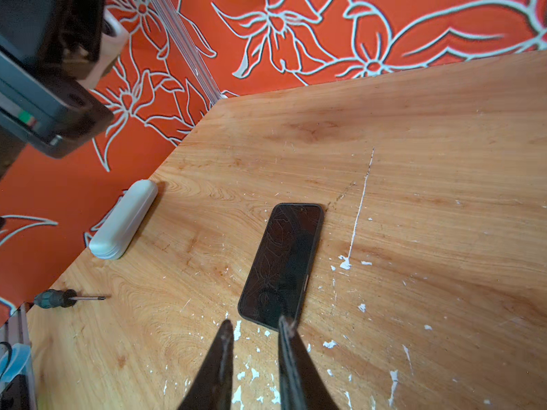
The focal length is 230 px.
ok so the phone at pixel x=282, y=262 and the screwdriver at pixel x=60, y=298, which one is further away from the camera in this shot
the screwdriver
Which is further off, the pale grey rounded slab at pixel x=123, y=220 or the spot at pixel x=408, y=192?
the pale grey rounded slab at pixel x=123, y=220
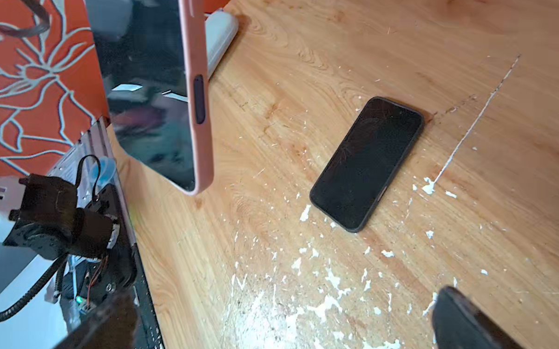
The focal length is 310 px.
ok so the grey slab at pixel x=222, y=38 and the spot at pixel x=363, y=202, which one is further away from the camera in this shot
the grey slab at pixel x=222, y=38
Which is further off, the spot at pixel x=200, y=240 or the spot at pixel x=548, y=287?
the spot at pixel x=200, y=240
